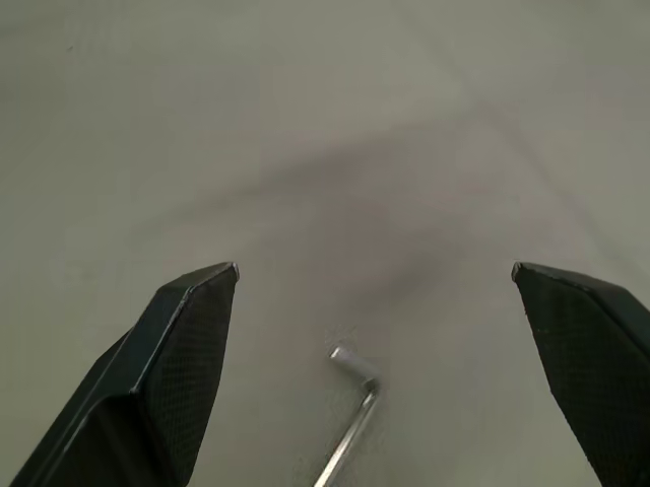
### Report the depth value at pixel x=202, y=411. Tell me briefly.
From the lens, pixel x=202, y=411 is about 7.6 centimetres away.

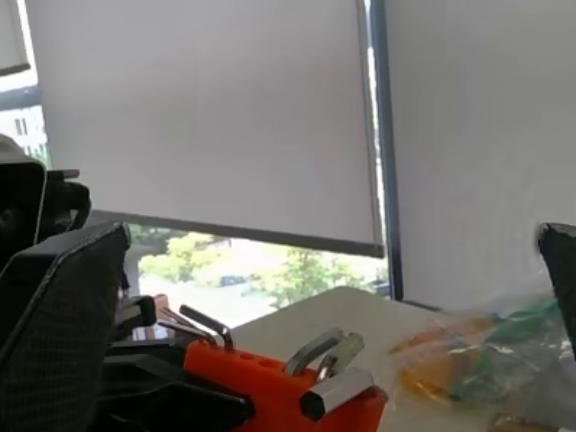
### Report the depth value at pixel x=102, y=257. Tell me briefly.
From the lens, pixel x=102, y=257 is about 8.8 centimetres away.

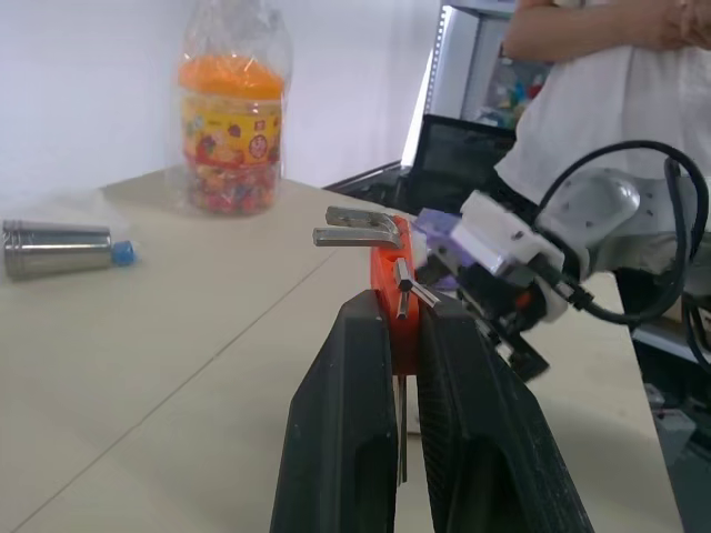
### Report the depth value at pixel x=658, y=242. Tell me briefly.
From the lens, pixel x=658, y=242 is about 27.0 centimetres away.

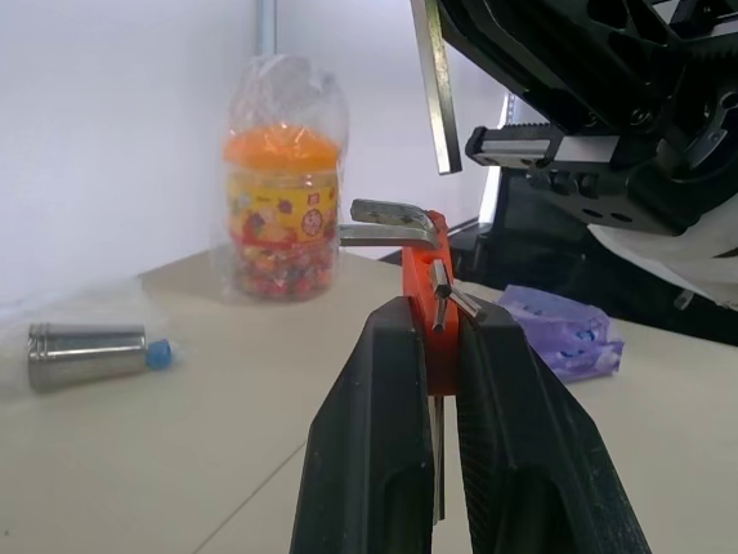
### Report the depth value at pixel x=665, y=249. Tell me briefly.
From the lens, pixel x=665, y=249 is about 14.4 centimetres away.

